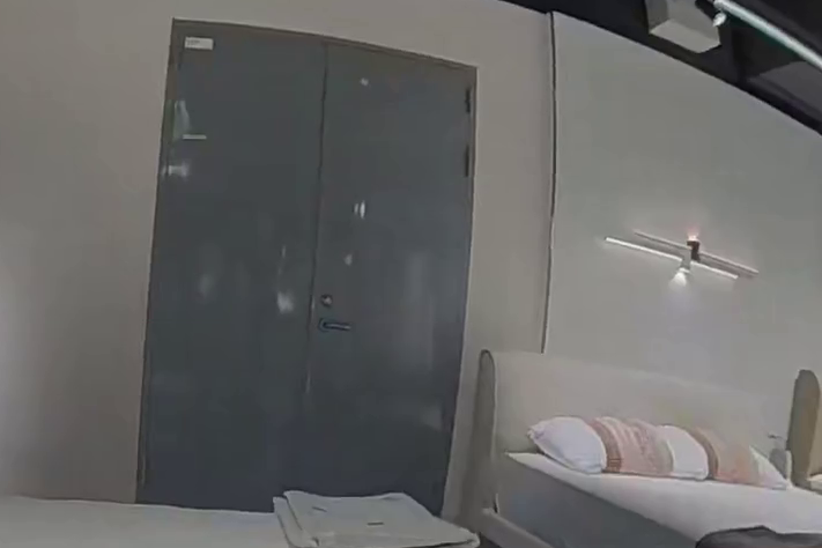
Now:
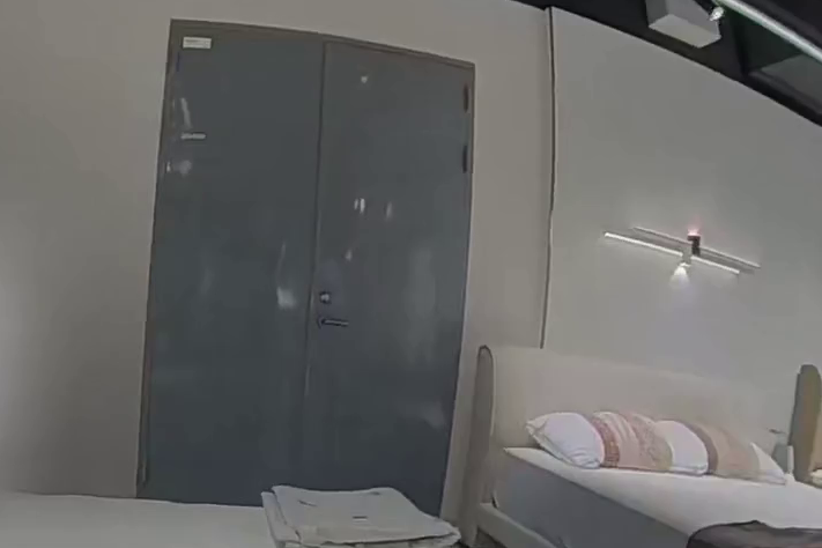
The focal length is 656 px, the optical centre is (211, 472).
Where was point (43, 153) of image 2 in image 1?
[42, 153]
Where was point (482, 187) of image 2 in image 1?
[483, 192]
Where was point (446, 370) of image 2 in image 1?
[447, 375]
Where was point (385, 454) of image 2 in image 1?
[386, 459]
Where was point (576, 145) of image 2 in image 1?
[576, 149]
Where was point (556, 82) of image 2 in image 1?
[557, 87]
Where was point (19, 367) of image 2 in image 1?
[16, 369]
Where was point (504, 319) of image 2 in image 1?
[505, 324]
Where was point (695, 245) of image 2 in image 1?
[694, 250]
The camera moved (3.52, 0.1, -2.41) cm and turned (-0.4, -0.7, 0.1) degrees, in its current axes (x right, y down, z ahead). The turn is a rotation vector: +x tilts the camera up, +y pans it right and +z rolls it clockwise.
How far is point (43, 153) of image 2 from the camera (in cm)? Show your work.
Same point in image 1: (42, 153)
Lens distortion: too large to triangulate
Depth ≈ 262.6 cm
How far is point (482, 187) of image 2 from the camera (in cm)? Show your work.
Same point in image 1: (483, 192)
Lens distortion: too large to triangulate
Depth ≈ 273.7 cm
